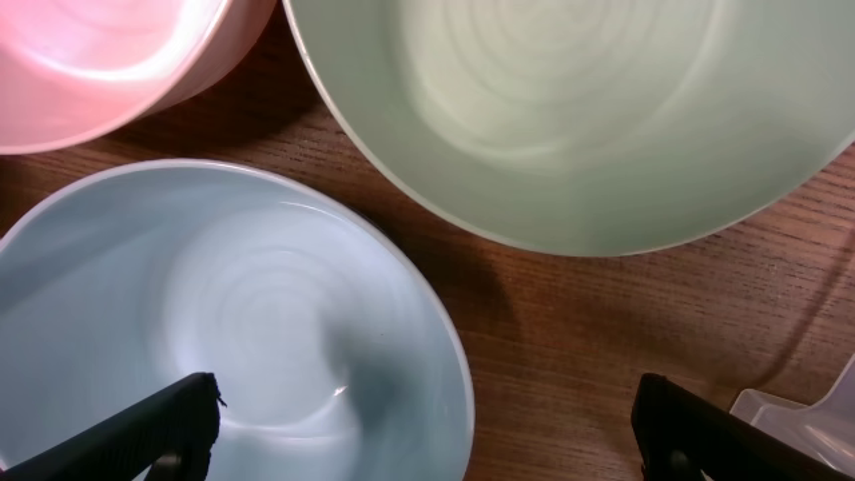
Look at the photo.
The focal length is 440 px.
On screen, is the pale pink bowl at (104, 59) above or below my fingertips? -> The pale pink bowl at (104, 59) appears above the fingertips in the camera image.
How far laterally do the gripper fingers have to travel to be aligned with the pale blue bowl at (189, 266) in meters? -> 0.077 m to the left, roughly.
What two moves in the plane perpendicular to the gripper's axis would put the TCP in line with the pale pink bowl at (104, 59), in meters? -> Go 0.094 m to the left and 0.065 m up.
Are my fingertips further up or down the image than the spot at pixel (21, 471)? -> In the image, the fingertips appear further up.
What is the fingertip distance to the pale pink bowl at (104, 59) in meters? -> roughly 0.132 m
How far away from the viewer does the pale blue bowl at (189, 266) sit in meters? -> Depth: 0.140 m.
